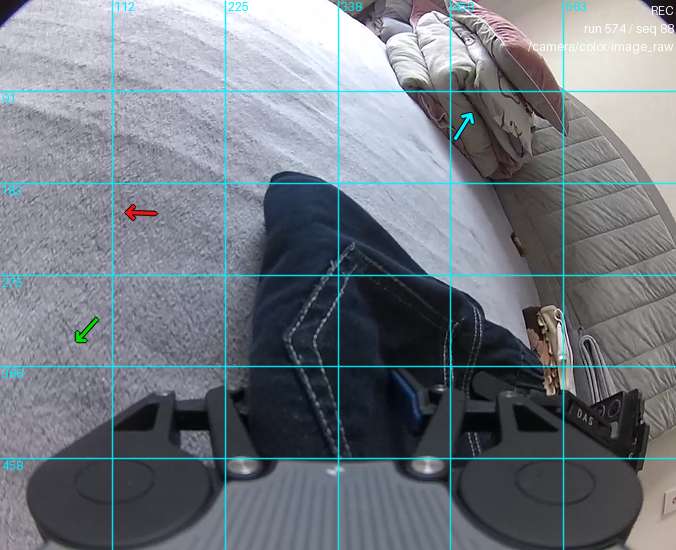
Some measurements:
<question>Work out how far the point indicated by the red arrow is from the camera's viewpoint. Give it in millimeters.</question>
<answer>125mm</answer>
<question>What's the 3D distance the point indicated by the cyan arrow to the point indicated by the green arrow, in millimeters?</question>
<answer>1006mm</answer>
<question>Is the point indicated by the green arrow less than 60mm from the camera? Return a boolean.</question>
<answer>false</answer>
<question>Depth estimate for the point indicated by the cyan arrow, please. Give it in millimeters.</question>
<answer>761mm</answer>
